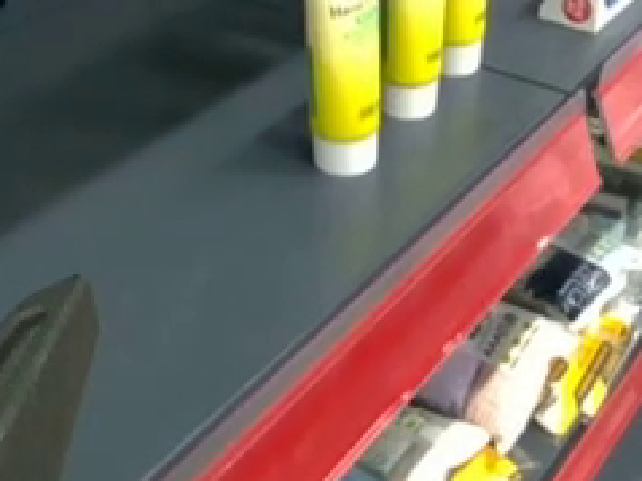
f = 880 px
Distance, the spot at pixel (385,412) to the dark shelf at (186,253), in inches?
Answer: Just about 3.9 in.
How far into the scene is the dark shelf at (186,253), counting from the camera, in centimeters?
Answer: Maybe 35.2 cm.
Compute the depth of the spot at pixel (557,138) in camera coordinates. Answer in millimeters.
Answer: 421 mm or so.
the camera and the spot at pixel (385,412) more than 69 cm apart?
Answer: No
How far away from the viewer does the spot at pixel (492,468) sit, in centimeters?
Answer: About 77.1 cm.
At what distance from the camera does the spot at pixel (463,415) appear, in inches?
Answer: About 31.1 in.
